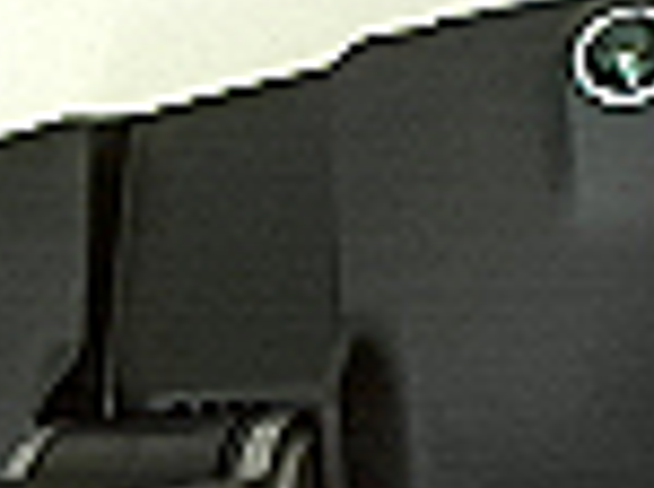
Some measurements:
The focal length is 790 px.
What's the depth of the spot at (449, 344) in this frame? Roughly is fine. 18 inches
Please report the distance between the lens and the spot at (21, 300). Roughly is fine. 23 inches
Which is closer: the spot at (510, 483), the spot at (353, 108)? the spot at (510, 483)
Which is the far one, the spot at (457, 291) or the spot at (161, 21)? the spot at (161, 21)
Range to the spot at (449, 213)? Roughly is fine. 19 inches
